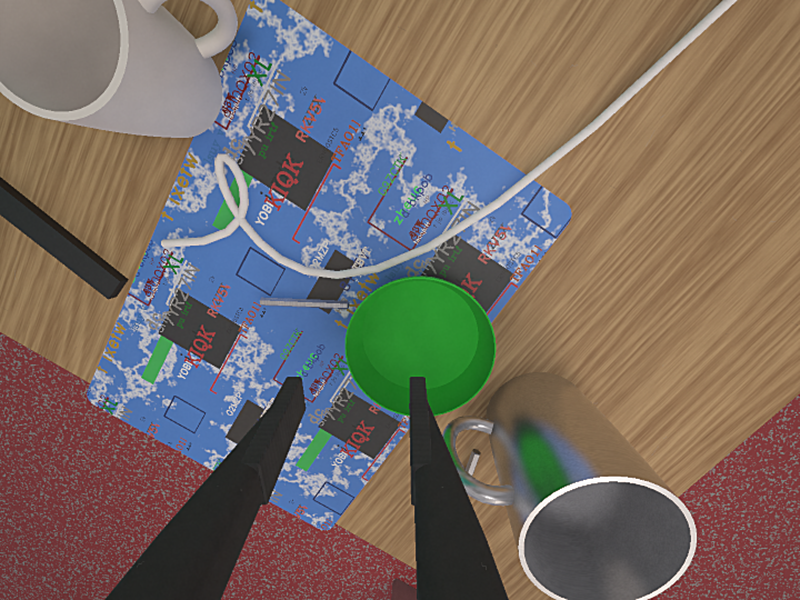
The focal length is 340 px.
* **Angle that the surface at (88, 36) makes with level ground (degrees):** 84
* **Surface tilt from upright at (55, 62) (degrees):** 4
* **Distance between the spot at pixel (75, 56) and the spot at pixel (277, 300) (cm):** 18.2
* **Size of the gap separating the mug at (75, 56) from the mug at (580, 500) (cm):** 25.6
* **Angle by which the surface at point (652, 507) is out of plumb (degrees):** 0
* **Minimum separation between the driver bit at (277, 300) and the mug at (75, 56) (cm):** 12.0
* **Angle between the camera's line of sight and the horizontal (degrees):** 74
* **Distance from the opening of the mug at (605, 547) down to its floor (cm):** 10.9
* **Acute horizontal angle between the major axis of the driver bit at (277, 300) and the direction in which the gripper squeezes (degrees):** 2
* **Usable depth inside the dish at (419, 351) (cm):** 2.6
